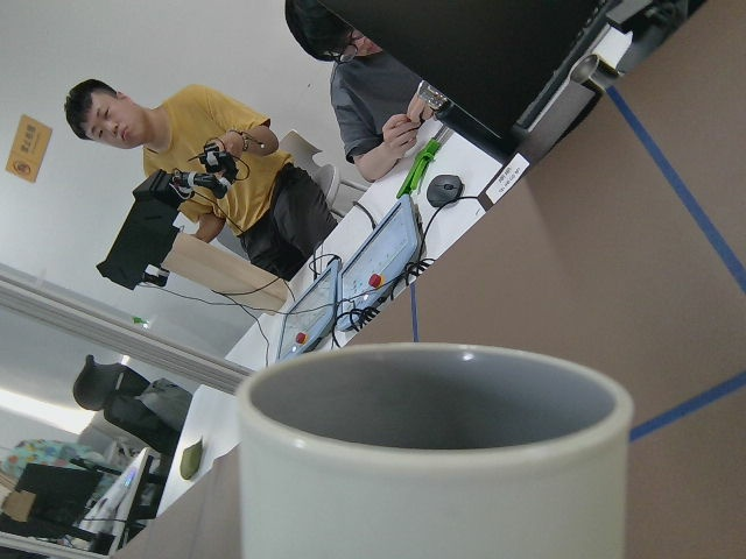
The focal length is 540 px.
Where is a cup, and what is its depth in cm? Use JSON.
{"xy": [392, 451], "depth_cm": 8.1}
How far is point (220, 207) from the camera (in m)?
2.080
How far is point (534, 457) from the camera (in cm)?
8.2
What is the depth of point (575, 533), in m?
0.087
